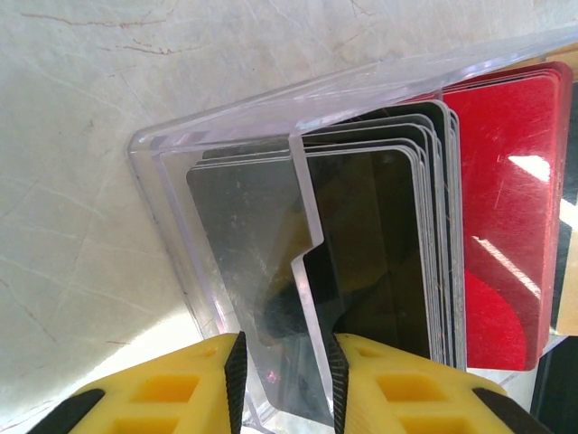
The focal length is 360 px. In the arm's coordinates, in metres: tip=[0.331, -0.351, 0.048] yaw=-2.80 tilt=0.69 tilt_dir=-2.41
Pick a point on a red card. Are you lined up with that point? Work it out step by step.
Red card: pixel (515, 117)
Spot straight below the gripper: (286, 352)
Error right in the image ≈ 0.038 m
Error up in the image ≈ 0.059 m
Image right, in the arm's axes = (cos(yaw), sin(yaw)) = (cos(-2.80), sin(-2.80)) = (-0.942, -0.335)
Image up, in the arm's axes = (-sin(yaw), cos(yaw)) = (0.335, -0.942)
Move = error right × image right + error up × image up = 0.038 × (-0.942, -0.335) + 0.059 × (0.335, -0.942) = (-0.016, -0.068) m
New position = tip + move = (0.331, -0.351) + (-0.016, -0.068) = (0.315, -0.419) m
Length of the move = √((-0.016)² + (-0.068)²) = 0.070 m
Lined up (within 0.02 m)? 0.070 ≥ 0.02, so no
